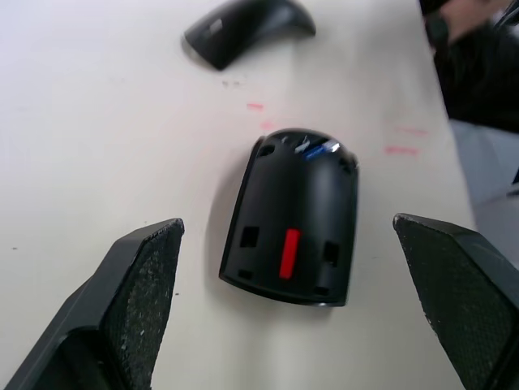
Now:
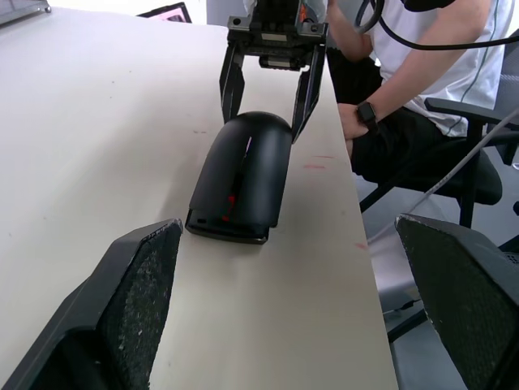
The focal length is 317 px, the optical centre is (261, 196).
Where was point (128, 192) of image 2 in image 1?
[134, 193]
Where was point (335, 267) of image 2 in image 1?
hidden
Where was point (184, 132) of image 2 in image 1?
[211, 82]
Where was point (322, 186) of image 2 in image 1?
[414, 187]
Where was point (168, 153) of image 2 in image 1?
[189, 120]
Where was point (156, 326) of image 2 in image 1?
on the gripper
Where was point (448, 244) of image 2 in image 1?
on the gripper
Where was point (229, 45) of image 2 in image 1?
out of view
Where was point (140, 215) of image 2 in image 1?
hidden
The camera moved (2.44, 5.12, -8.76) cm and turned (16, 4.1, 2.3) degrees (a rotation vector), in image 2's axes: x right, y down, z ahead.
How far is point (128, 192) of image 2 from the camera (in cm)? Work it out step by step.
In image 1: (134, 193)
Lens distortion: small
Without the rotation = (134, 193) rotated by (-16, -4.1, -2.3) degrees = (103, 291)
Parallax in y = 291 - 192 = 99 px
Pixels from centre = 291 - 196 = 95 px
Depth = (focal length * move down - pixels from centre * move ahead) / parallax = (317 * 5.12 - 95 * (-8.76)) / 99 = (1623.04 - (-832.2)) / 99 = 2455.24 / 99 = 24.8 cm
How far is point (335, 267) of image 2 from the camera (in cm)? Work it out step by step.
In image 1: hidden, so can't triangulate
Depth: about 20.6 cm
